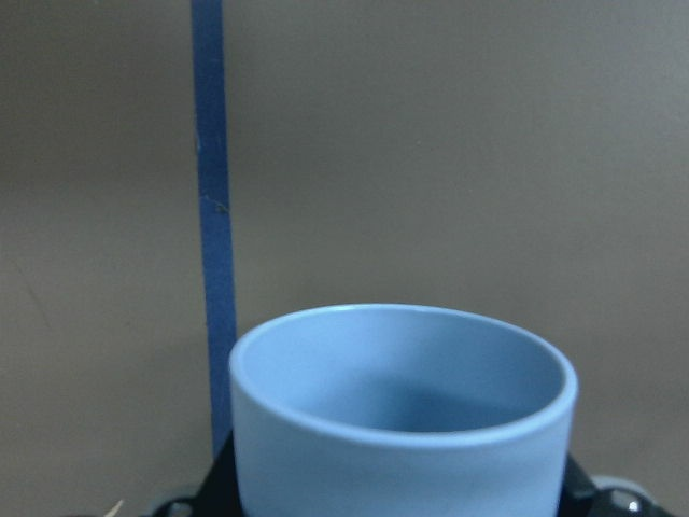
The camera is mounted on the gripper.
### What distance separates the spot at (562,466) from the camera, in inches? Number only.
4.8

### Roughly how far is the spot at (603,404) from the spot at (79,57) in the actual scene, in inches? Number only.
8.6

### What is the direct line distance between the spot at (408,135) and the spot at (562,466), in inches? Number only.
4.3

### Estimate the distance that separates the spot at (415,192) and the spot at (72,404). Report lengths in inches. Number only.
5.6

### What's the camera's distance to the spot at (79,57), in inches? Number only.
6.4

### I need to know: is the spot at (167,183) over 3 inches from the camera? Answer yes or no.
Yes

### Give me the range from the camera to the spot at (415,192). Report lengths in inches. Number only.
6.8

### From this vantage point, how far off is the spot at (72,404), in inches? Number only.
6.9

